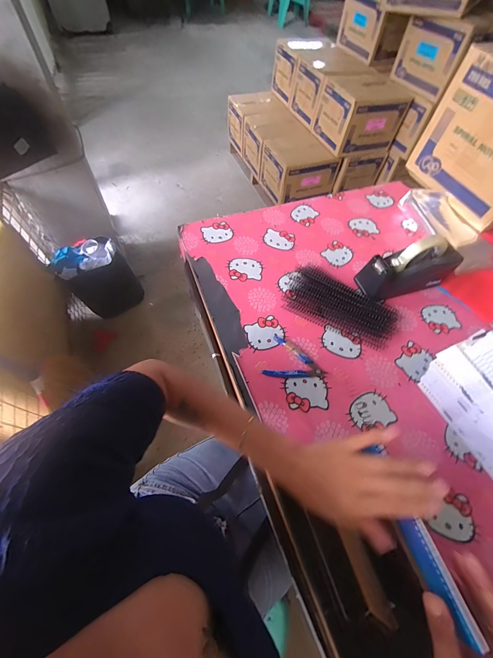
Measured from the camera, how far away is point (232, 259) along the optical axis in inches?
26.59

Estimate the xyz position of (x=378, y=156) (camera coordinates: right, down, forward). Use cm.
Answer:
(96.0, -125.0, 199.5)

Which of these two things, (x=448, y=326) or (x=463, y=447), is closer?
(x=463, y=447)

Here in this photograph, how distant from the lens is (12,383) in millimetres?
783

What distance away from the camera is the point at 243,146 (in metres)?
2.32

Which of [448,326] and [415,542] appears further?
[448,326]

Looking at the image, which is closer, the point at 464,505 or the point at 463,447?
the point at 464,505

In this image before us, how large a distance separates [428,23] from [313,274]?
2.04 metres

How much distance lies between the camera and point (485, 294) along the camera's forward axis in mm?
646

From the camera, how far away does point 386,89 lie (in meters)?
1.74

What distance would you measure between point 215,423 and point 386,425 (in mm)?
322

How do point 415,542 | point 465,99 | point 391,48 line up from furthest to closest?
point 391,48 > point 465,99 > point 415,542

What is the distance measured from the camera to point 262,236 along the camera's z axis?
28.64 inches

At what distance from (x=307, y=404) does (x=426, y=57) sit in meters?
2.27

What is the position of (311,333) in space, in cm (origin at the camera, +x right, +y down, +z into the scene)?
(13.9, 0.9, 58.6)

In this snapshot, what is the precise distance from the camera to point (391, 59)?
6.378 feet

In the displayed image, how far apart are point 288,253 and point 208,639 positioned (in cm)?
66.9

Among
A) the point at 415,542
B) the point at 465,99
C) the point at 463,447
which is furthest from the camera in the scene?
the point at 465,99

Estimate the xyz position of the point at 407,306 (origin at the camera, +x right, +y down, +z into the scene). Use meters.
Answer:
(0.372, -0.052, 0.636)

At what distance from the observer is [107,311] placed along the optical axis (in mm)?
1609

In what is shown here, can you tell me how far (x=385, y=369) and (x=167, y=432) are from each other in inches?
40.16

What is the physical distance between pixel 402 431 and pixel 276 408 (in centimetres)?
23.1

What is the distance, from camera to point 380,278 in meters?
0.59
